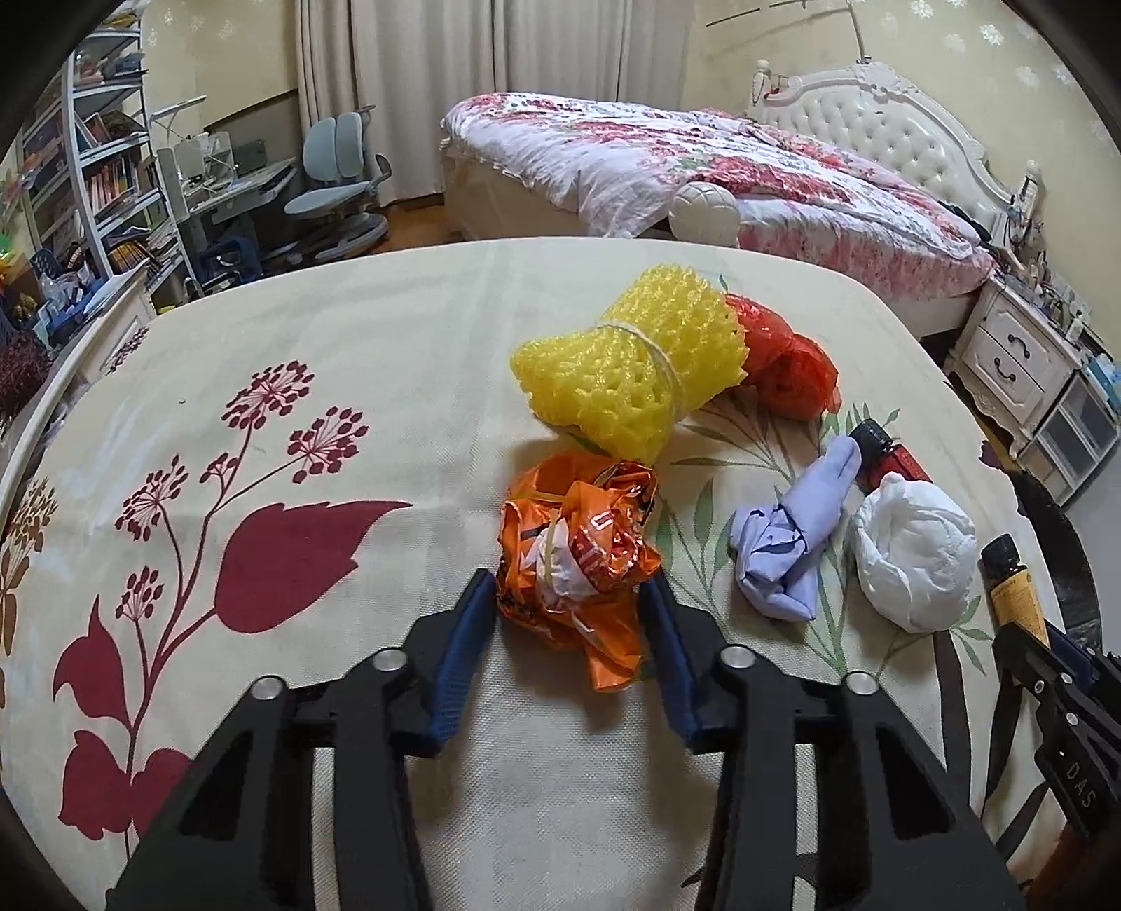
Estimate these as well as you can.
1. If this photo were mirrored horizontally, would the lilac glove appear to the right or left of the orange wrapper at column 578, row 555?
Left
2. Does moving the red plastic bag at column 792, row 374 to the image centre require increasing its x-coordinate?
No
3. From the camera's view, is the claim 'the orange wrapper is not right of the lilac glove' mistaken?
No
